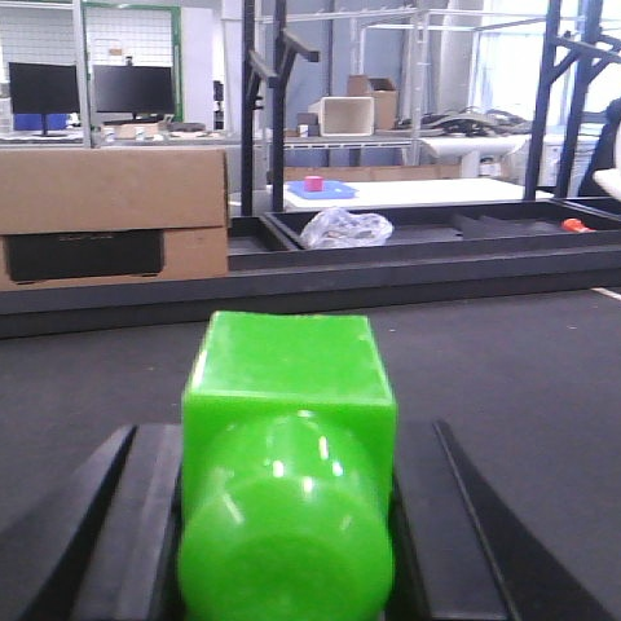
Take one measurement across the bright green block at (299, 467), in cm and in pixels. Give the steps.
Physical size ~ 3.0 cm
Edges: (183, 465), (392, 469)
Apparent size = sqrt((392 - 183)**2 + (469 - 465)**2) = 209 px
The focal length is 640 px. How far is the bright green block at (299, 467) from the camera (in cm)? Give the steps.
Distance from the camera = focal length * physical size / apparent size = 640 * 3.0 / 209 = 9.2 cm
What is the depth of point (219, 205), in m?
1.031
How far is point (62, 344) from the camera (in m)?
0.956
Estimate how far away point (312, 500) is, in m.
0.080
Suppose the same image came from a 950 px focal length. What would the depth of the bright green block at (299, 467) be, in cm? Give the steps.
Distance from the camera = focal length * physical size / apparent size = 950 * 3.0 / 209 = 13.6 cm
